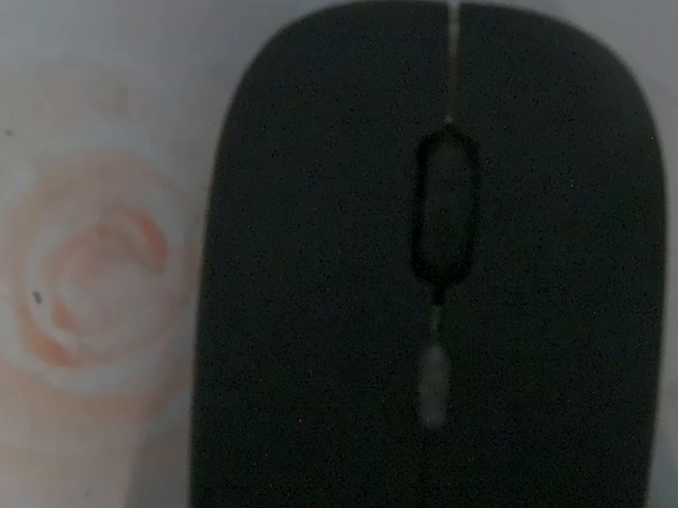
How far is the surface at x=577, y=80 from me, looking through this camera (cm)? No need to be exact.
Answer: 8 centimetres
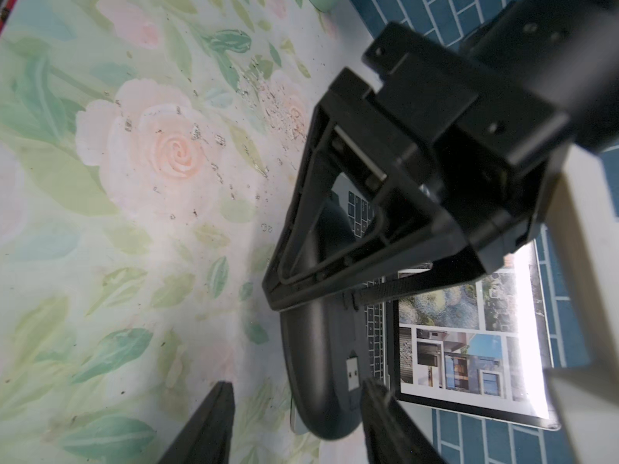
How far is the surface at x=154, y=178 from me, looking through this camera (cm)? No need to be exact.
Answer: 21 centimetres
